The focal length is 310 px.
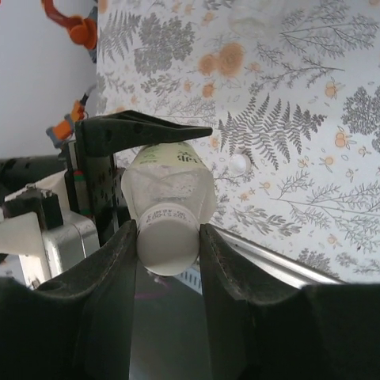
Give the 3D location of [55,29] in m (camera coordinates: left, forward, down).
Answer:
(0.296, 0.666, -0.354)

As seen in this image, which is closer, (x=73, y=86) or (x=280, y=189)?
(x=280, y=189)

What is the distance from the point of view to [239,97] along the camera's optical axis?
44.8 centimetres

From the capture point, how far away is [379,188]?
34.6 cm

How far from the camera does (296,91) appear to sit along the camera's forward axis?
0.393m

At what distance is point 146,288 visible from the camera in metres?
0.669

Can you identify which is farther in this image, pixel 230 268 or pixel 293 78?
pixel 293 78

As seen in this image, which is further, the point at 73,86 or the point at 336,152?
the point at 73,86

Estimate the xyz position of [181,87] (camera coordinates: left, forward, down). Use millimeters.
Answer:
(16, 522, -172)

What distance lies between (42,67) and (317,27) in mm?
566

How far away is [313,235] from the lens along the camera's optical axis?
1.325 ft

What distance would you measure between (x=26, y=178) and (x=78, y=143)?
0.064 m

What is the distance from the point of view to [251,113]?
1.441 feet

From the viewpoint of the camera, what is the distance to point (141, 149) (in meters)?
0.227

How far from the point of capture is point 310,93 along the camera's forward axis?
38.2 centimetres

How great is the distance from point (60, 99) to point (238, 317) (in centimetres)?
75.7

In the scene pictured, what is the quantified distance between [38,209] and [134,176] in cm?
5.4

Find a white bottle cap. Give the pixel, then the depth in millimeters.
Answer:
(167, 255), 138 millimeters
